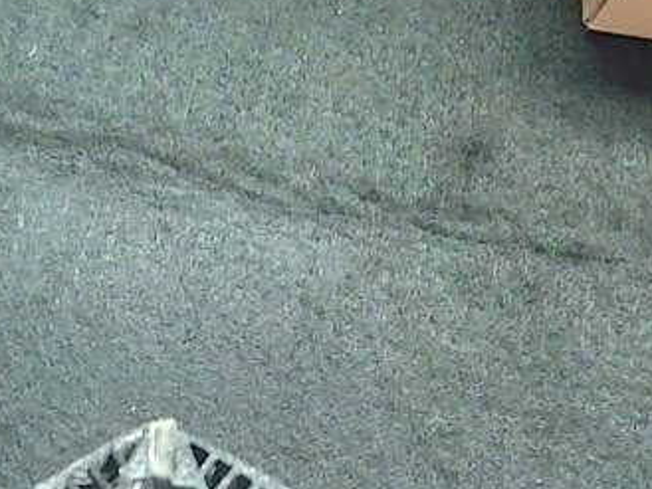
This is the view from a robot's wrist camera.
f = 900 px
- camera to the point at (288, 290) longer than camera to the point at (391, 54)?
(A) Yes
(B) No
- (B) No
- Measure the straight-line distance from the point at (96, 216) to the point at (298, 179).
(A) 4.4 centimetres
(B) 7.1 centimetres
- (A) 4.4 centimetres
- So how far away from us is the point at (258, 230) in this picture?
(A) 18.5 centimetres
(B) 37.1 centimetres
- (A) 18.5 centimetres
